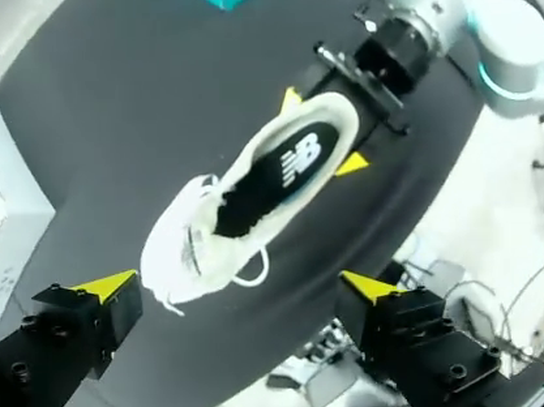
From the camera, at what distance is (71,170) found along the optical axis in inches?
12.40

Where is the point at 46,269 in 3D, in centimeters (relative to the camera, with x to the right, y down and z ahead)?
(-34.5, 11.7, 31.6)

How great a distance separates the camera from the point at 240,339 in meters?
0.337

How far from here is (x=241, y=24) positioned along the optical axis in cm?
32.3

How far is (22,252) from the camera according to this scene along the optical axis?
0.945ft

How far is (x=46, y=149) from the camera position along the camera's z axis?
0.310 metres

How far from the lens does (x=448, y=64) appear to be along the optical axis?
1.132 feet

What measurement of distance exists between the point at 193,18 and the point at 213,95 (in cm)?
13.2

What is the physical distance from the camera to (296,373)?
3.311 feet

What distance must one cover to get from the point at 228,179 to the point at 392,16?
0.261 m

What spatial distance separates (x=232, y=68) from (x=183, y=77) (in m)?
0.067

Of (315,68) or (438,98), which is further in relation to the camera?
(438,98)

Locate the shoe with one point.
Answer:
(253, 188)

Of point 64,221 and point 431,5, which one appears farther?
point 64,221

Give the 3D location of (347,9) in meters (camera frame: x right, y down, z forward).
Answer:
(0.125, -0.286, 0.332)

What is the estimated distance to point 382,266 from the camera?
0.345 meters

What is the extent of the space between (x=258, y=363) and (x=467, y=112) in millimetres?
491

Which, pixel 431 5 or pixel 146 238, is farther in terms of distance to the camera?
pixel 146 238
